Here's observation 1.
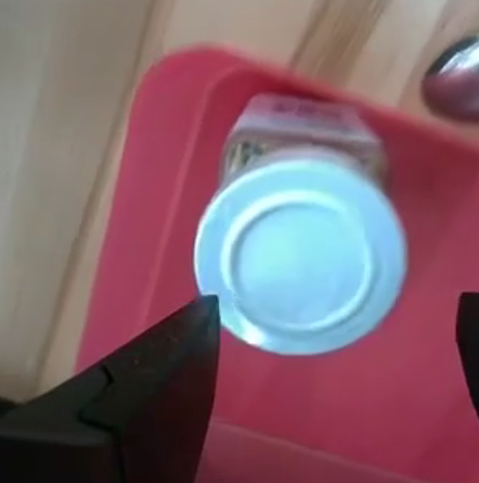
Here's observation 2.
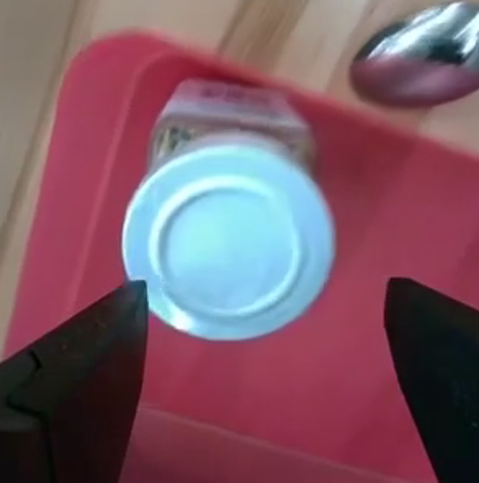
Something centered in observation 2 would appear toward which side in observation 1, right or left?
right
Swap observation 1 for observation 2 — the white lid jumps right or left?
left
